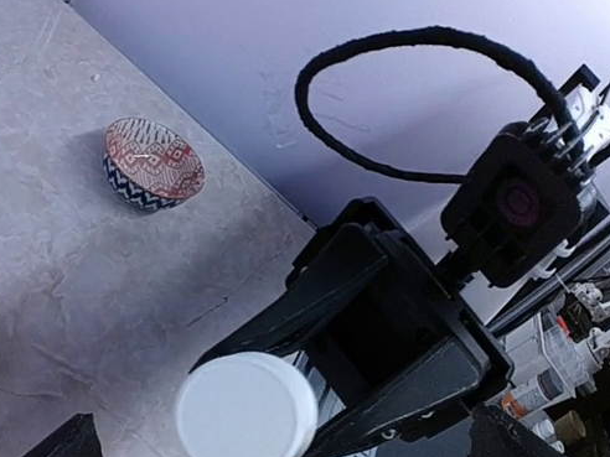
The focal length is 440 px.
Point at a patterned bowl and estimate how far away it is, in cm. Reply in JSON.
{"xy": [154, 164], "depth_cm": 48.8}
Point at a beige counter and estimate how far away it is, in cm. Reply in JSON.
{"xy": [31, 174], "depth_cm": 38.5}
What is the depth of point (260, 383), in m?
0.088
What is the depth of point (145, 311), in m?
0.373
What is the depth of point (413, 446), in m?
0.459
